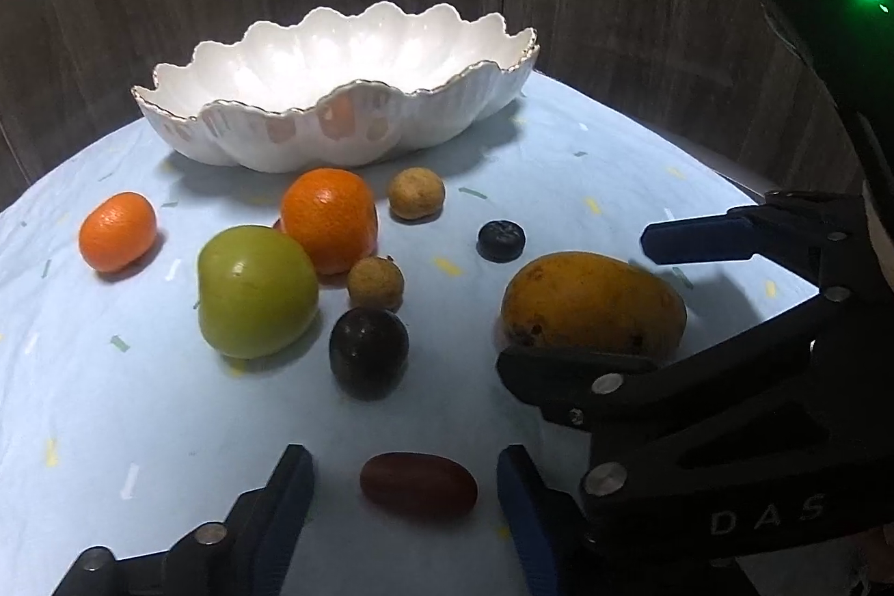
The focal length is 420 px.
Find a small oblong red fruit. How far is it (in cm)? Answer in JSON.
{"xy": [411, 484], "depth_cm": 11.0}
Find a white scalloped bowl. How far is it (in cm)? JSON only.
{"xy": [396, 99], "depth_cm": 16.2}
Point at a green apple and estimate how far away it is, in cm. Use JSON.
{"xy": [255, 278], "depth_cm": 12.7}
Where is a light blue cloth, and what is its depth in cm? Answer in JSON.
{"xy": [85, 417], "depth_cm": 13.8}
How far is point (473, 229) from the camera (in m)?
0.194
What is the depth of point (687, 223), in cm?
14.0
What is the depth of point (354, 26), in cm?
31.8
